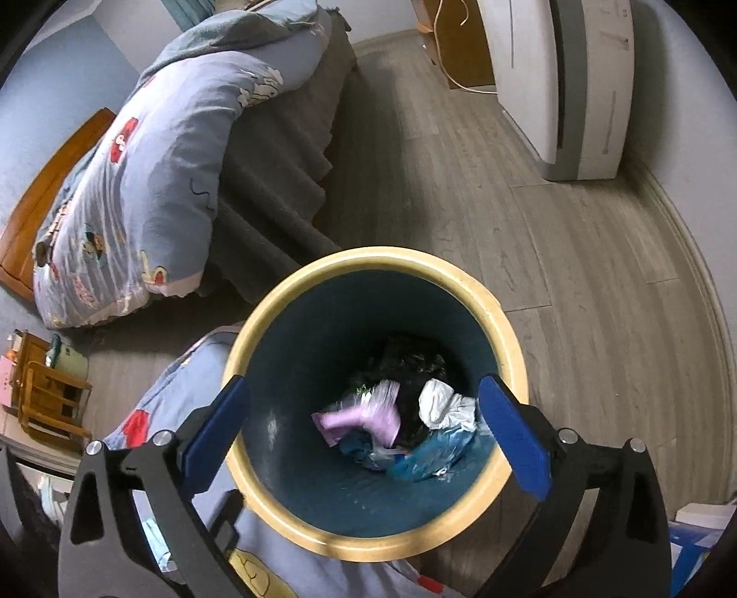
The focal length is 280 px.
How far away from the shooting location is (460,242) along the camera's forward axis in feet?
1.738

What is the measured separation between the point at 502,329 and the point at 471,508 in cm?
12.1

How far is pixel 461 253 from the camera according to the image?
518 millimetres

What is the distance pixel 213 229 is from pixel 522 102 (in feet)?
2.346

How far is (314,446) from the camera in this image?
30.7 cm

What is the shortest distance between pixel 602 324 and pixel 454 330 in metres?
0.333

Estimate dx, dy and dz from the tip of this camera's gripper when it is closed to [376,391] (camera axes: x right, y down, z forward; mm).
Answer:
(12, 66, 184)

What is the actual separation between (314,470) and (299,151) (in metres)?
0.527

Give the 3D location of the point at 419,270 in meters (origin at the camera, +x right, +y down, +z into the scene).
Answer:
(0.044, -0.025, 0.226)

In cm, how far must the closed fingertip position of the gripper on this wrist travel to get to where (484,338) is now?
11.1

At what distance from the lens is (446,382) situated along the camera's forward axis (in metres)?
0.328

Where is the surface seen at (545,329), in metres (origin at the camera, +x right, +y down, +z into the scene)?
(0.297, 0.046, 0.398)

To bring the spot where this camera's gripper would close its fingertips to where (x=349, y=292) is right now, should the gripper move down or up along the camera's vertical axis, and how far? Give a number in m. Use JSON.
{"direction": "up", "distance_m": 0.046}

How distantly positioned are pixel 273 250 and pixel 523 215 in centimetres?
49.0

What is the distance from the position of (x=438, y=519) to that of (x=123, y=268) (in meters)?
0.627

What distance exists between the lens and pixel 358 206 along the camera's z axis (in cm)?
68.0

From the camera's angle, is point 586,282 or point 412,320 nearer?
point 412,320

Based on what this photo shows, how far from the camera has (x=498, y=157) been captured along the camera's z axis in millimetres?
604

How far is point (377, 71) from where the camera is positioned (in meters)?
1.215

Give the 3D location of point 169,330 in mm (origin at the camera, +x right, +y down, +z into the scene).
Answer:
(-619, 91, 742)

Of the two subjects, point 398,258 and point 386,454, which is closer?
point 398,258

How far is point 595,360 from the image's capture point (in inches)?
13.36

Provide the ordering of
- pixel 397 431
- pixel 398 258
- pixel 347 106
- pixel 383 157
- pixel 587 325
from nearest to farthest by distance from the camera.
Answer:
1. pixel 398 258
2. pixel 397 431
3. pixel 587 325
4. pixel 383 157
5. pixel 347 106

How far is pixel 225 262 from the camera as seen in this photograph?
0.397 metres

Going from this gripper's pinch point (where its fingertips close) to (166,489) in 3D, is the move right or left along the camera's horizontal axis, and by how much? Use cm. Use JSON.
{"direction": "left", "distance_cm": 4.7}

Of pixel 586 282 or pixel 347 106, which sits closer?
pixel 586 282

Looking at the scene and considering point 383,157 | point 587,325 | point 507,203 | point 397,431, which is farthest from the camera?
point 383,157
